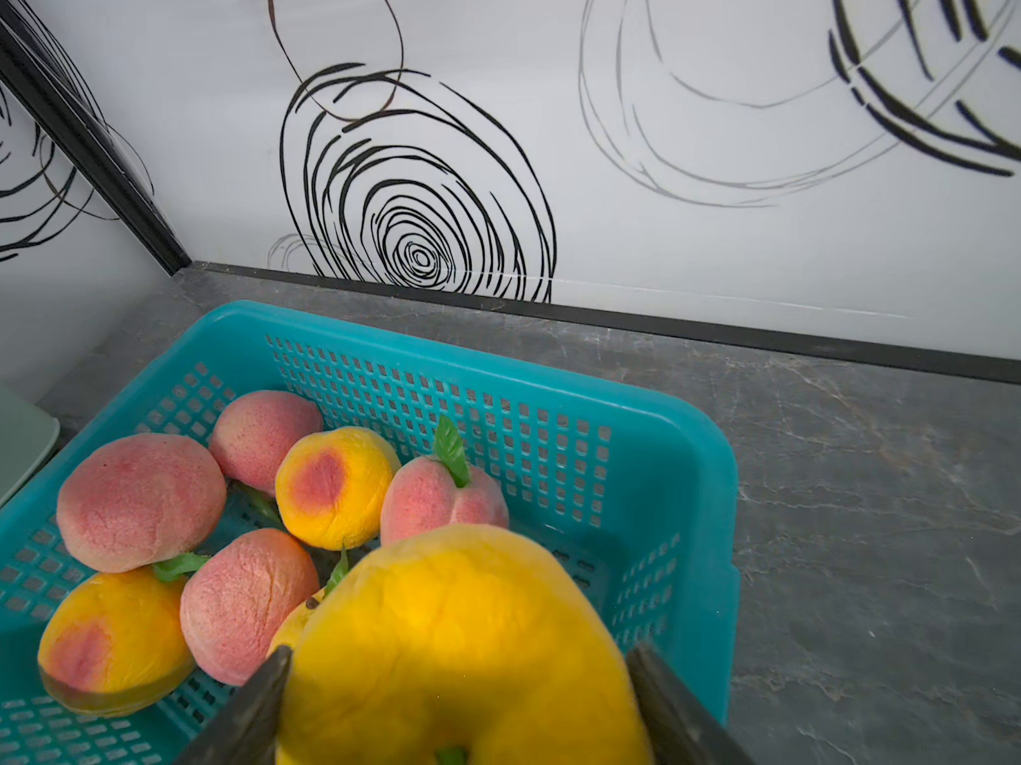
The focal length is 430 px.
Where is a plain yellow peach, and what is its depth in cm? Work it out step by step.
Location: (461, 635)
Opposite edges: (291, 644), (616, 644)
Apparent span = 616 - 291 = 325 px
Real span ~ 6.2 cm
Depth = focal length * real span / apparent span = 430 * 6.2 / 325 = 8.2 cm
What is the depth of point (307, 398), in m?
0.341
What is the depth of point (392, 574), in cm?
8.5
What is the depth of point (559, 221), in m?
0.374
